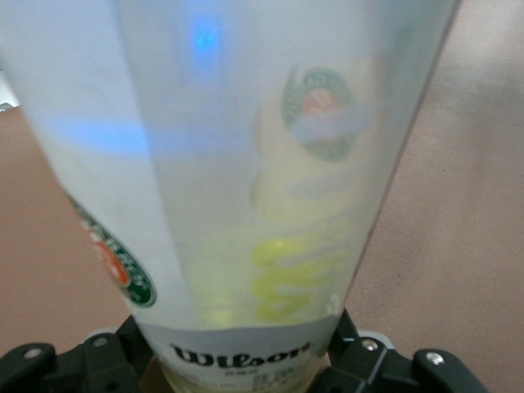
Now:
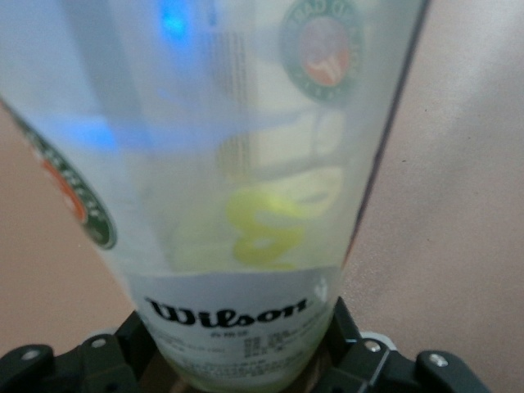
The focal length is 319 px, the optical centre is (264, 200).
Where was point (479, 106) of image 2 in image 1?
[455, 138]
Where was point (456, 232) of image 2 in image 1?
[427, 267]
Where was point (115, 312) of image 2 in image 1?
hidden
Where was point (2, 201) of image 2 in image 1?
out of view
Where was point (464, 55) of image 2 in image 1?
[443, 85]
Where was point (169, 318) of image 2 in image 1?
on the gripper
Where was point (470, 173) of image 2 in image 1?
[443, 206]
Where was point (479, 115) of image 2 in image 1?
[455, 147]
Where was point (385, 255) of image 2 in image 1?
[357, 290]
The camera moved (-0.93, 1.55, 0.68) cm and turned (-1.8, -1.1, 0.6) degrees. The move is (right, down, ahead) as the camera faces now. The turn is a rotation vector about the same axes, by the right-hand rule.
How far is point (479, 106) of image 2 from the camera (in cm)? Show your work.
Match in image 1: (455, 138)
Lens distortion: small
Without the rotation = (455, 138) rotated by (1.8, 1.1, -0.6) degrees = (464, 125)
Parallax in y = 125 − 106 = 19 px
Pixels from centre = 125 − 200 = -75 px
Depth = (focal length × move down − pixels from centre × move ahead) / parallax = (319 × 1.55 − (-75) × 0.68) / 19 = (494.45 − (-51)) / 19 = 545.45 / 19 = 28.7 cm
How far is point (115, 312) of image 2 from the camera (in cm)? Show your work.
Match in image 1: hidden, so can't triangulate
Estimated depth ≈ 15.4 cm
